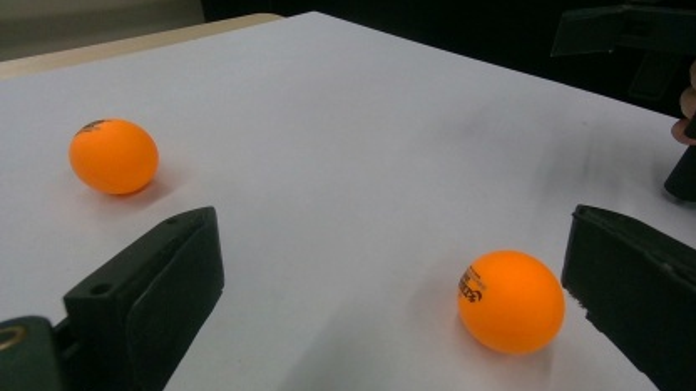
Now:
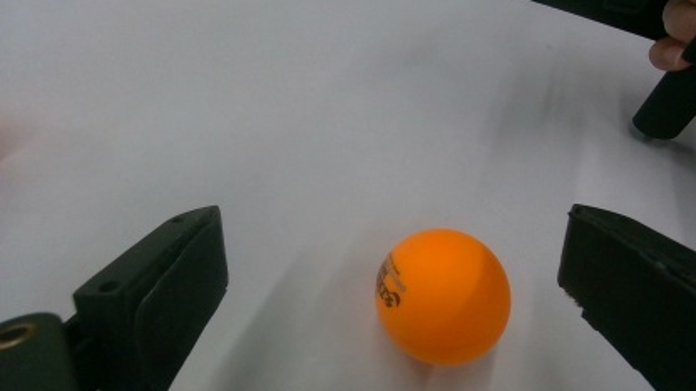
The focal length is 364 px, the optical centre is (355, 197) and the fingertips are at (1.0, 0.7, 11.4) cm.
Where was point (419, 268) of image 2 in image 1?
[495, 274]
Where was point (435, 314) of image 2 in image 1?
[509, 306]
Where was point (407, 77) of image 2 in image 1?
[464, 144]
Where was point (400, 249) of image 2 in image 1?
[479, 262]
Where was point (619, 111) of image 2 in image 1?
[652, 177]
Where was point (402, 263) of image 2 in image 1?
[481, 270]
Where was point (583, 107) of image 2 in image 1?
[618, 173]
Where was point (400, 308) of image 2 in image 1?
[482, 302]
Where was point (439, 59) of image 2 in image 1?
[490, 130]
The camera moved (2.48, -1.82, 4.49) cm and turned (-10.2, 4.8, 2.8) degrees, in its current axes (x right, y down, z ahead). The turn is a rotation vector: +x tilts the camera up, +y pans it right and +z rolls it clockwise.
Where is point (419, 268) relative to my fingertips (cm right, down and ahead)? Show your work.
In image 1: (495, 274)
Lens distortion: small
With the camera's turn undone = (495, 274) rotated by (10.2, -4.8, -2.8) degrees = (460, 201)
Shift in y = 201 − 268 = -67 px
Pixels from centre = 201 − 197 = 4 px
Depth = (focal length × move down − pixels from centre × move ahead) / shift = (364 × (-1.82) − 4 × 4.49) / (-67) = (-662.48 − 17.96) / (-67) = -680.44 / (-67) = 10.2 cm
Right of the camera = (x − centre x) × depth / focal length = (419 − 355) × 10.2 / 364 = 1.8 cm
Down from the camera = (y − centre y) × depth / focal length = (268 − 197) × 10.2 / 364 = 2.0 cm
Offset = (right, down, depth) − fingertips = (1.8, 2.0, 10.2) − (1.0, 0.7, 11.4) = (0.8, 1.3, -1.2) cm
Between the fingers? yes
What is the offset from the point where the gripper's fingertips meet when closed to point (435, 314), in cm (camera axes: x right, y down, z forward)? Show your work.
In image 1: (509, 306)
Lens distortion: small
With the camera's turn undone = (509, 306) rotated by (10.2, -4.8, -2.8) degrees = (473, 230)
Shift in y = 230 − 314 = -84 px
Pixels from centre = 230 − 197 = 33 px
Depth = (focal length × move down − pixels from centre × move ahead) / shift = (364 × (-1.82) − 33 × 4.49) / (-84) = (-662.48 − 148.17) / (-84) = -810.65 / (-84) = 9.7 cm
Right of the camera = (x − centre x) × depth / focal length = (435 − 355) × 9.7 / 364 = 2.1 cm
Down from the camera = (y − centre y) × depth / focal length = (314 − 197) × 9.7 / 364 = 3.1 cm
Offset = (right, down, depth) − fingertips = (2.1, 3.1, 9.7) − (1.0, 0.7, 11.4) = (1.1, 2.4, -1.7) cm
Between the fingers? maybe
